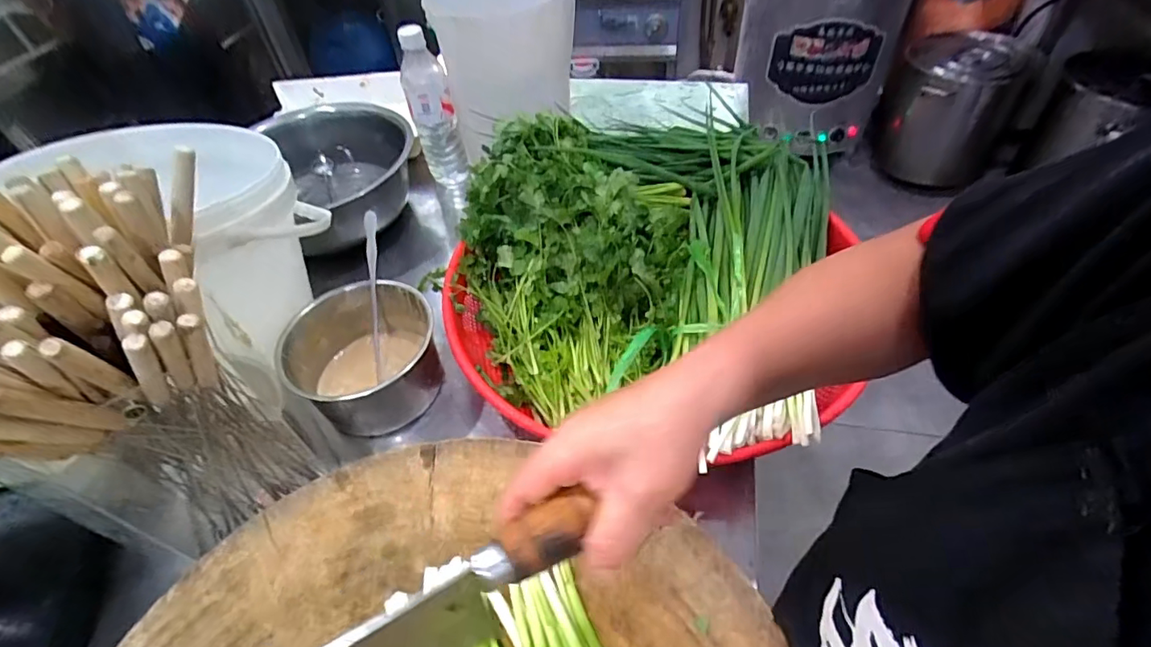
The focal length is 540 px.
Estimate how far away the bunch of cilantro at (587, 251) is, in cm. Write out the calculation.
Endpoints: (556, 115), (556, 426)
True size ~ 34.3 cm
Size in the image = 426 - 115 = 311 px
Depth = focal length * true size / size in the image = 540 * 34.3 / 311 = 59.6 cm
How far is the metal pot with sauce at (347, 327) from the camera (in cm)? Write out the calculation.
Endpoints: (274, 360), (440, 360)
True size ~ 17.8 cm
Size in the image = 440 - 274 = 166 px
Depth = focal length * true size / size in the image = 540 * 17.8 / 166 = 57.9 cm
